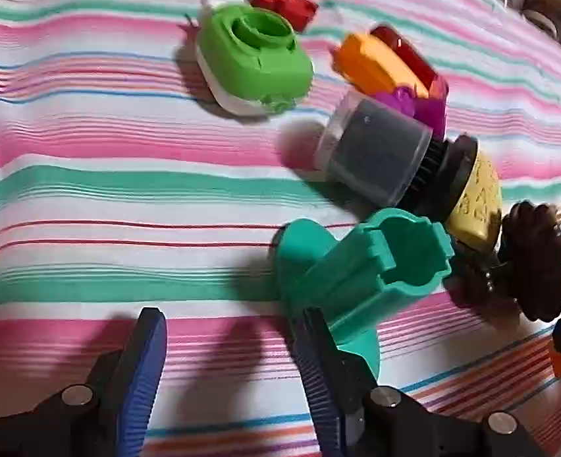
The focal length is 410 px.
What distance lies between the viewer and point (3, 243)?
0.129 meters

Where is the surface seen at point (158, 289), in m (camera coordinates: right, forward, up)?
(-0.043, 0.139, -0.022)

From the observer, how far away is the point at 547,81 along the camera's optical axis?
41.8cm

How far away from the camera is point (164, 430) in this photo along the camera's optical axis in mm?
116

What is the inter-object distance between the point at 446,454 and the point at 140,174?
0.146m

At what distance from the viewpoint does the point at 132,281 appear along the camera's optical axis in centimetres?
13.7

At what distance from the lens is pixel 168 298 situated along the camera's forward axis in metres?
0.139

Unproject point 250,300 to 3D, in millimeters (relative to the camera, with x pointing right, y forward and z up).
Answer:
(-11, 150, -27)

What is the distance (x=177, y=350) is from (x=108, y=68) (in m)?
0.143

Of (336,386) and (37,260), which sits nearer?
(336,386)

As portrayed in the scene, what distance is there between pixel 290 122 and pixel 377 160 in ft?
0.193

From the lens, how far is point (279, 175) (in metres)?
0.186

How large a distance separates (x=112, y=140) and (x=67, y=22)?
10.1cm

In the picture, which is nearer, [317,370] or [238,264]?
[317,370]

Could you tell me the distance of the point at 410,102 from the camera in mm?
203

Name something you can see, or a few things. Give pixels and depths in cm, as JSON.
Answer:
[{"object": "striped bedspread", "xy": [55, 172], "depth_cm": 14.6}, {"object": "teal spool", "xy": [361, 277], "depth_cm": 12.1}, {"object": "grey cup", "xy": [378, 152], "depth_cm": 16.7}]

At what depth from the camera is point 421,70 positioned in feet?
0.835

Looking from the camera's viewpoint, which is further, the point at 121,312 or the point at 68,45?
the point at 68,45
